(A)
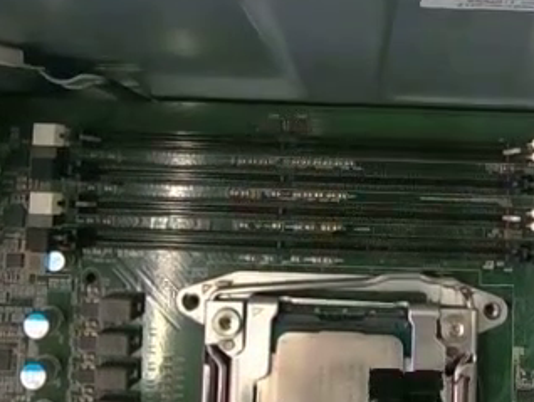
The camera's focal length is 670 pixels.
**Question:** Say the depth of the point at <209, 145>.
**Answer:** The estimated depth of the point at <209, 145> from the camera is 215 millimeters.

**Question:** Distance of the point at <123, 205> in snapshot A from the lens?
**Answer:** The depth of the point at <123, 205> in snapshot A is 217 millimeters.

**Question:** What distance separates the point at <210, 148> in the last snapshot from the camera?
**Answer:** The z-distance from the camera to the point at <210, 148> in the last snapshot is 215 millimeters.

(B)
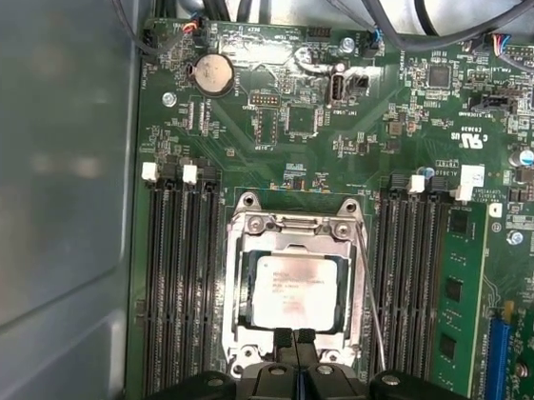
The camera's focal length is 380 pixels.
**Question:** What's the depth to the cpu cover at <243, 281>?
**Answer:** Relative to the camera, the cpu cover at <243, 281> sits at a depth of 204 millimeters.

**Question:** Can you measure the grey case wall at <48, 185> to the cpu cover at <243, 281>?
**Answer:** The 3D distance between the grey case wall at <48, 185> and the cpu cover at <243, 281> comes to 108 millimeters.

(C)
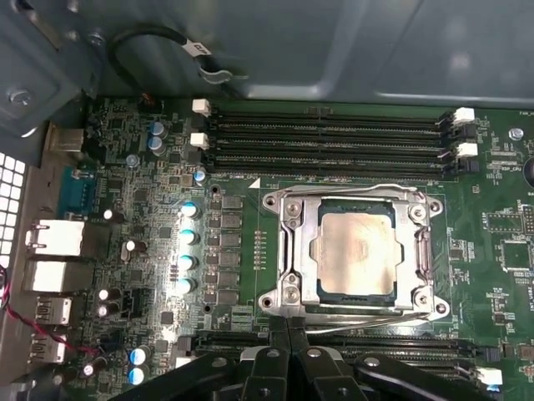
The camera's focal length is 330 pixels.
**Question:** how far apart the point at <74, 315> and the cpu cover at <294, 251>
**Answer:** The 3D distance between the point at <74, 315> and the cpu cover at <294, 251> comes to 118 millimeters.

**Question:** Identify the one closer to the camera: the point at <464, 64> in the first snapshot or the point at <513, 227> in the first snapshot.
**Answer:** Of the point at <464, 64> in the first snapshot and the point at <513, 227> in the first snapshot, the lower depth value goes to the point at <464, 64> in the first snapshot.

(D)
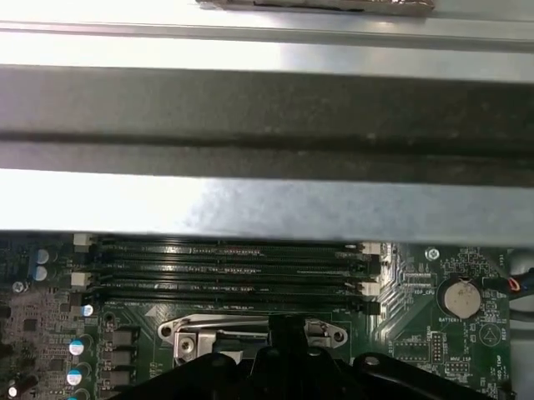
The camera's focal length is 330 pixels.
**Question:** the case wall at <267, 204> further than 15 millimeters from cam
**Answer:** yes

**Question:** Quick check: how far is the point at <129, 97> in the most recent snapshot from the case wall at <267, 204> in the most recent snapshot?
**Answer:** Between the point at <129, 97> in the most recent snapshot and the case wall at <267, 204> in the most recent snapshot, the distance is 19 millimeters.

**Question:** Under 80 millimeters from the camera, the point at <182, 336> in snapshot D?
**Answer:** no

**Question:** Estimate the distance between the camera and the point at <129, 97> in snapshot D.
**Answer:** The point at <129, 97> in snapshot D is at a depth of 36 millimeters.

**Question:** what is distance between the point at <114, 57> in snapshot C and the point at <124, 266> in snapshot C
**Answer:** In the real scene, the point at <114, 57> in snapshot C and the point at <124, 266> in snapshot C are separated by 108 millimeters, point to point.

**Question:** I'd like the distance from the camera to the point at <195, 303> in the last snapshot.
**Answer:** The estimated depth of the point at <195, 303> in the last snapshot from the camera is 180 millimeters.

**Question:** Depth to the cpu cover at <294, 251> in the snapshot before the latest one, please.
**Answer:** The estimated depth of the cpu cover at <294, 251> in the snapshot before the latest one from the camera is 179 millimeters.

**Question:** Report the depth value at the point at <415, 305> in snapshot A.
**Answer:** The point at <415, 305> in snapshot A sits 201 millimeters from the camera.

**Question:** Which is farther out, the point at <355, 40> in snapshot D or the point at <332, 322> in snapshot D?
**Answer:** Out of the point at <355, 40> in snapshot D and the point at <332, 322> in snapshot D, the one further from the camera is the point at <355, 40> in snapshot D.

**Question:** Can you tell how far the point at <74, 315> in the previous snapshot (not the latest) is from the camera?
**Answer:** From the look of it, the point at <74, 315> in the previous snapshot (not the latest) is 168 millimeters from the camera.

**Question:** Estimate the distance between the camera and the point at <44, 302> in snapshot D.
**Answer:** The depth of the point at <44, 302> in snapshot D is 180 millimeters.

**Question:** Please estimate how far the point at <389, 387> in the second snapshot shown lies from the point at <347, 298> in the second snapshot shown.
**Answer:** A straight line from the point at <389, 387> in the second snapshot shown to the point at <347, 298> in the second snapshot shown would be 100 millimeters long.

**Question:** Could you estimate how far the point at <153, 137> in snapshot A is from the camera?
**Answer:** Looking through the camera, the point at <153, 137> in snapshot A is about 217 millimeters away.

